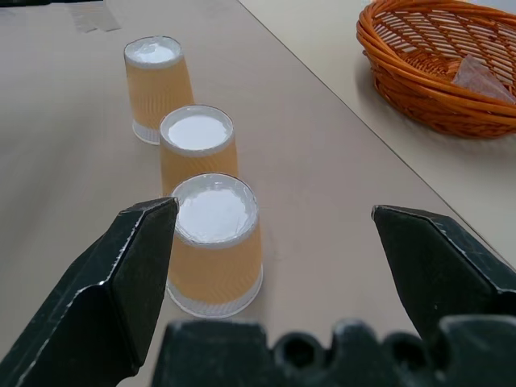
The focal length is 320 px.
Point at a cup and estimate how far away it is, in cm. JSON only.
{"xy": [158, 78], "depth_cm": 28.4}
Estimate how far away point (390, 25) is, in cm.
46.0
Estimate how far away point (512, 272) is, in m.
0.061
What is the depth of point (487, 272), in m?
0.060
